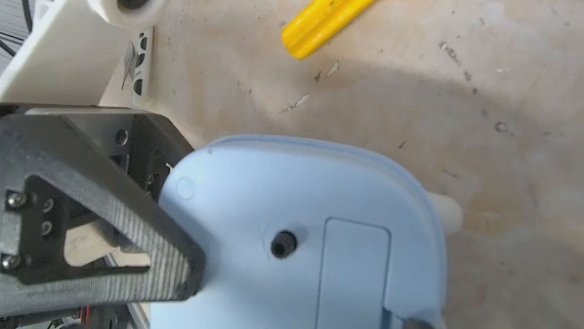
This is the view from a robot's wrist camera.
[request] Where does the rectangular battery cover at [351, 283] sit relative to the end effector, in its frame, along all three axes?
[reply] Right 2.7 centimetres, up 0.9 centimetres, forward 0.6 centimetres
